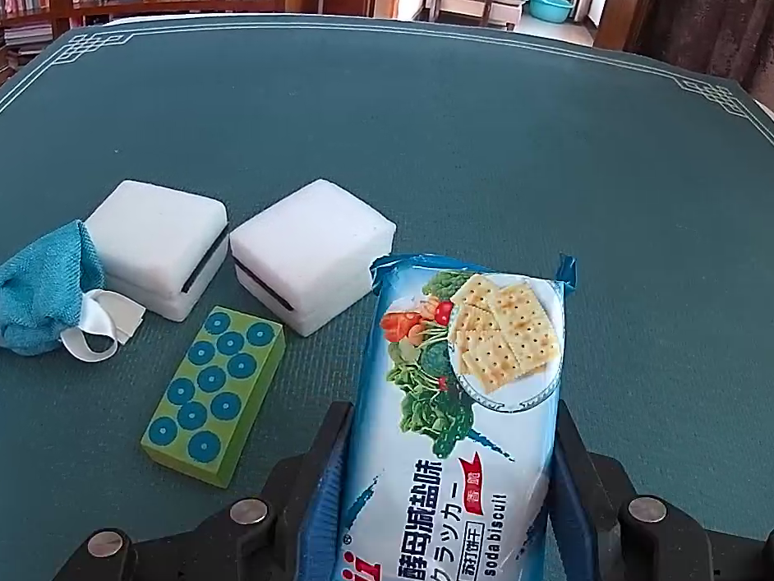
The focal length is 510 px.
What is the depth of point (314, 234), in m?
0.18
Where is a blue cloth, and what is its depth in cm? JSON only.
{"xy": [21, 302], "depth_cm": 13.3}
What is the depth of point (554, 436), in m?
0.10
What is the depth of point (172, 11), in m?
1.07
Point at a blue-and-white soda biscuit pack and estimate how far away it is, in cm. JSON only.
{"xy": [450, 444], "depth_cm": 9.7}
